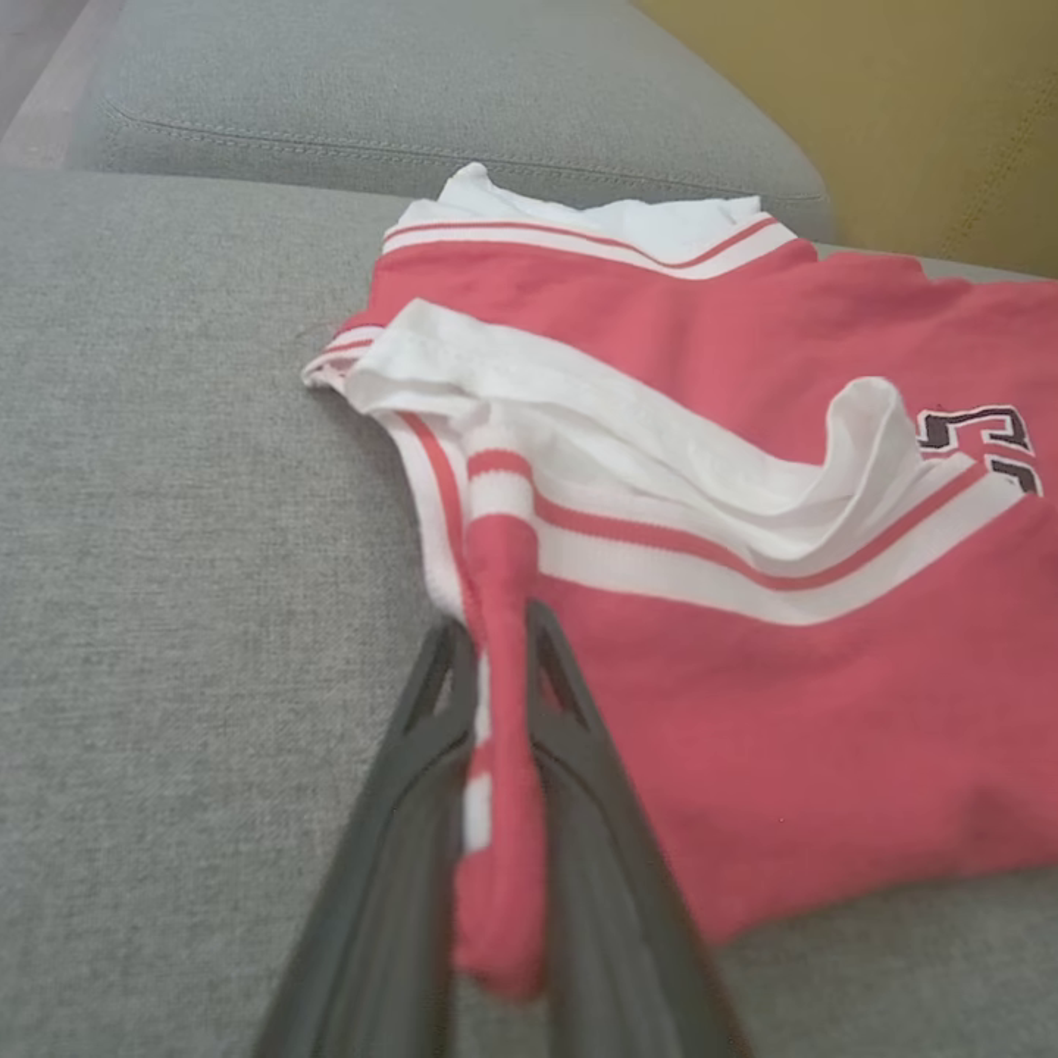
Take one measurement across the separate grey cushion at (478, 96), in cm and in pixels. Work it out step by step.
Actual span ≈ 49.3 cm
Endpoints: (102, 60), (772, 124)
Span in pixels = √((772 - 102)² + (124 - 60)²) = 673 px
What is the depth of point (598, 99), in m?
0.50
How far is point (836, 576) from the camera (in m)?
0.15
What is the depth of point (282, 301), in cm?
21.4
